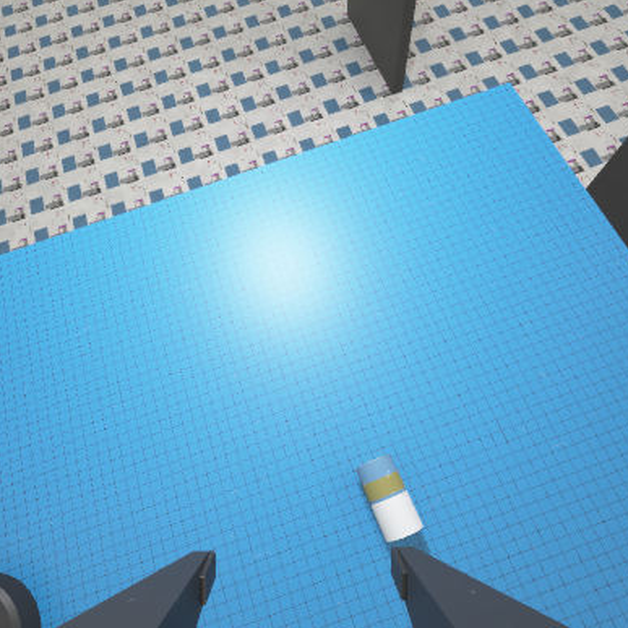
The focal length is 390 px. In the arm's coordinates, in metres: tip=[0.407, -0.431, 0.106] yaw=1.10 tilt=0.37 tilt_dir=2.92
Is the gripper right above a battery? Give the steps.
Battery: pixel (388, 498)
Spot straight below the gripper: (322, 526)
Gap right in the image ≈ 0.045 m
Gap up in the image ≈ 0.018 m
Image right, in the arm's axes = (cos(yaw), sin(yaw)) = (cos(1.10), sin(1.10)) = (0.454, 0.891)
Image up, in the arm's axes = (-sin(yaw), cos(yaw)) = (-0.891, 0.454)
Move = gap right × image right + gap up × image up = 0.045 × (0.454, 0.891) + 0.018 × (-0.891, 0.454) = (0.004, 0.048) m
Target = tip + move = (0.407, -0.431) + (0.004, 0.048) = (0.411, -0.383) m
Distance to move = √(0.004² + 0.048²) = 0.048 m
Lined up (within 0.02 m)? 0.048 ≥ 0.02, so no
